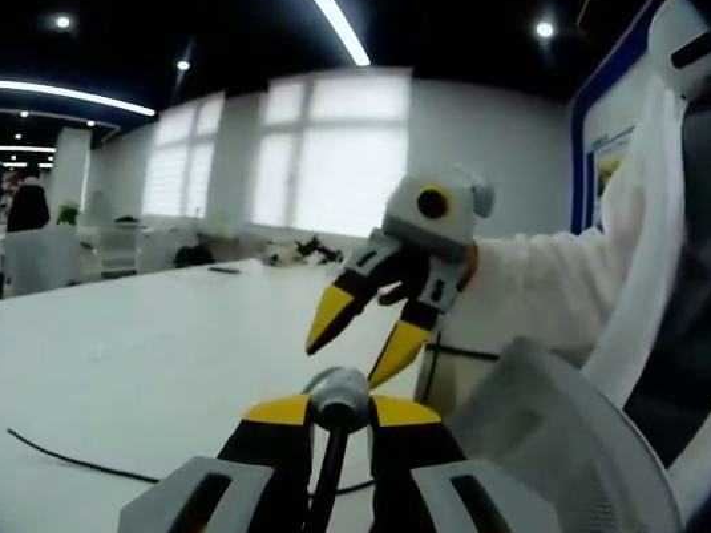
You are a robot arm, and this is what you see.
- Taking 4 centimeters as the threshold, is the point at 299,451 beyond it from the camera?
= Yes
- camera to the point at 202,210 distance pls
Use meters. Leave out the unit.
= 2.857
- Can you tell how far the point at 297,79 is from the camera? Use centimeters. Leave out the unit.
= 238.7
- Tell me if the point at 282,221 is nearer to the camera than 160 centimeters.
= No
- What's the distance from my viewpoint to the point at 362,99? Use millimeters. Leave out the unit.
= 2262
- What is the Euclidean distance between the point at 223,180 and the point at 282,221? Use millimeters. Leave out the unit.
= 898
